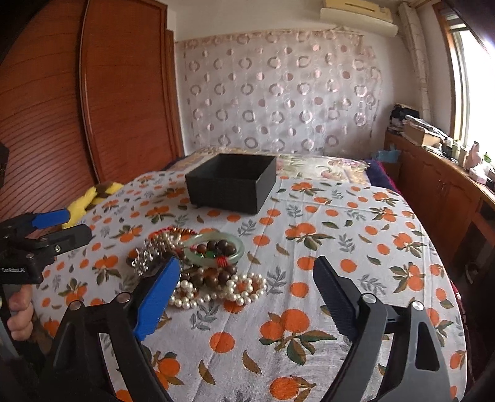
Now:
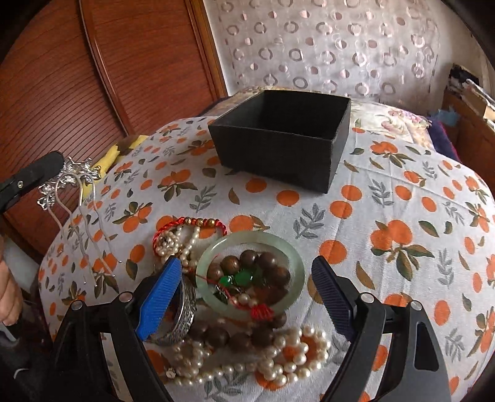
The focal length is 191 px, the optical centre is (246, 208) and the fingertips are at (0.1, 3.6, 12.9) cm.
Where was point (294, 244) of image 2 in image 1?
[238, 238]
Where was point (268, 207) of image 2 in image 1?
[222, 223]
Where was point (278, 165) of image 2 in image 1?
[227, 199]
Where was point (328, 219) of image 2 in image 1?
[258, 226]
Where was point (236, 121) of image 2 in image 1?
[200, 175]
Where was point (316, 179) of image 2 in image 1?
[250, 206]
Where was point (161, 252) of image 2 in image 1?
[155, 251]
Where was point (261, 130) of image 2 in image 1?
[215, 178]
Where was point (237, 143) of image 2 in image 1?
[202, 187]
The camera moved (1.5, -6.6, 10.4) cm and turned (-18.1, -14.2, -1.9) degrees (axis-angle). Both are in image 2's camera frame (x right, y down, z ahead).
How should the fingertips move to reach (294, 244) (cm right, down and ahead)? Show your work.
In image 1: (238, 238)
Lens distortion: small
With the camera's turn undone = (238, 238) rotated by (18.1, 14.2, 1.9) degrees = (286, 177)
Shift in y = 177 - 244 = -67 px
Pixels from centre = 177 - 208 = -31 px
Depth = (focal length * move down - pixels from centre * move ahead) / shift = (191 * (-6.6) - (-31) * 10.4) / (-67) = (-1260.6 - (-322.4)) / (-67) = -938.2 / (-67) = 14.0 cm
Right of the camera = (x - centre x) * depth / focal length = (294 - 246) * 14.0 / 191 = 3.5 cm
Down from the camera = (y - centre y) * depth / focal length = (244 - 208) * 14.0 / 191 = 2.6 cm
Offset = (right, down, depth) - fingertips = (3.5, 2.6, 14.0) - (0.1, 3.6, 12.9) = (3.4, -1.0, 1.1) cm
Between the fingers? maybe
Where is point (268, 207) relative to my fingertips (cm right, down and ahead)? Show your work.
In image 1: (222, 223)
Lens distortion: small
With the camera's turn undone = (222, 223) rotated by (18.1, 14.2, 1.9) degrees = (271, 161)
Shift in y = 161 - 207 = -46 px
Pixels from centre = 161 - 208 = -47 px
Depth = (focal length * move down - pixels from centre * move ahead) / shift = (191 * (-6.6) - (-47) * 10.4) / (-46) = (-1260.6 - (-488.8)) / (-46) = -771.8 / (-46) = 16.8 cm
Right of the camera = (x - centre x) * depth / focal length = (268 - 246) * 16.8 / 191 = 1.9 cm
Down from the camera = (y - centre y) * depth / focal length = (207 - 208) * 16.8 / 191 = -0.1 cm
Offset = (right, down, depth) - fingertips = (1.9, -0.1, 16.8) - (0.1, 3.6, 12.9) = (1.8, -3.7, 3.9) cm
Between the fingers? no
